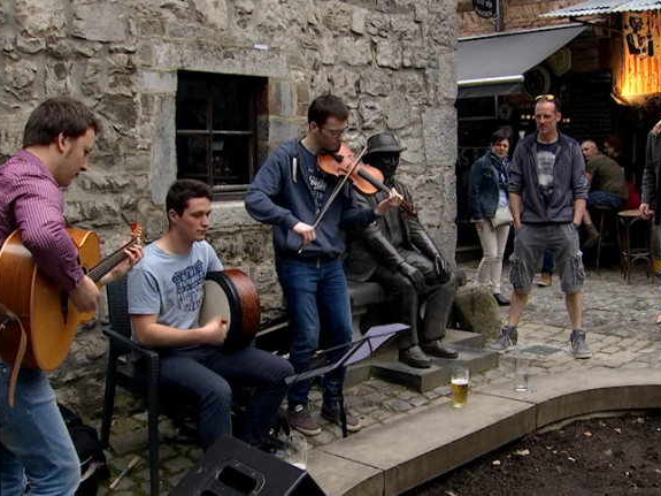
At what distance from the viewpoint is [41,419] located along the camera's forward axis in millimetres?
2897

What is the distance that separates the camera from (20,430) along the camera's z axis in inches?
112

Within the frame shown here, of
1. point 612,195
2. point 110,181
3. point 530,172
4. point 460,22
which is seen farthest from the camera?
point 460,22

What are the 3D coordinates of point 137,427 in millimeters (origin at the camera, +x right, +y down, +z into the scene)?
(-1065, 989, 4779)

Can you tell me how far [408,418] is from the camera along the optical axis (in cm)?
463

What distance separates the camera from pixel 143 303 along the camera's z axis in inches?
152

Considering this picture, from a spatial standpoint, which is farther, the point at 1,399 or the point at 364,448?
the point at 364,448

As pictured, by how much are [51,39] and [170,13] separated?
2.58ft

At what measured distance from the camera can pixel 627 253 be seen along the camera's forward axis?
9.78 m

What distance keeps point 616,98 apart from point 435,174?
220 inches

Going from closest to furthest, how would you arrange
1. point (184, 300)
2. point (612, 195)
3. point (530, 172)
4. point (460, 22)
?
point (184, 300) < point (530, 172) < point (612, 195) < point (460, 22)

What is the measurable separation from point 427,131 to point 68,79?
3.09 m

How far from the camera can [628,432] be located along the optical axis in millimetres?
4902

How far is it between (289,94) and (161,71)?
3.44 ft

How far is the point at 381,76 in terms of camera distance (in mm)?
6512

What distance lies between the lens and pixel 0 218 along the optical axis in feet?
9.04

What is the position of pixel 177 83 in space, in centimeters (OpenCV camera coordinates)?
(-94, -101, 533)

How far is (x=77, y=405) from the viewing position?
4.80 metres

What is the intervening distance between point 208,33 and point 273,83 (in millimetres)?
604

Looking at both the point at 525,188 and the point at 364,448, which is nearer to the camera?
the point at 364,448

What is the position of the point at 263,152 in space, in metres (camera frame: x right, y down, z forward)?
(-0.45, -0.64, 5.79)

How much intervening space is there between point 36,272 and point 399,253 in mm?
3339

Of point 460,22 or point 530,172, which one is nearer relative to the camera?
point 530,172
